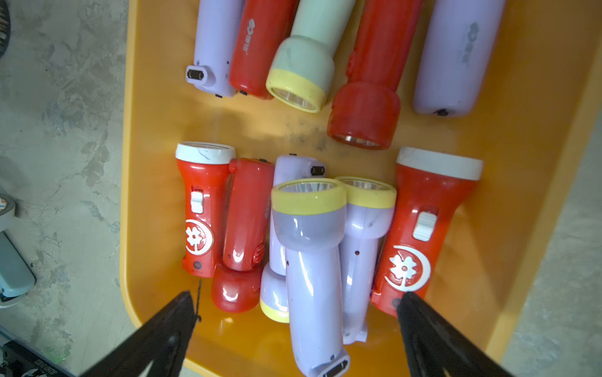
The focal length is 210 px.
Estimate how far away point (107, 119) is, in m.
0.255
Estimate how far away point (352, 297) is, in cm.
16.1
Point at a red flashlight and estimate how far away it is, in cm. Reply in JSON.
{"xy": [362, 122], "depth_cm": 13.8}
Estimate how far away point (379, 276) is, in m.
0.165
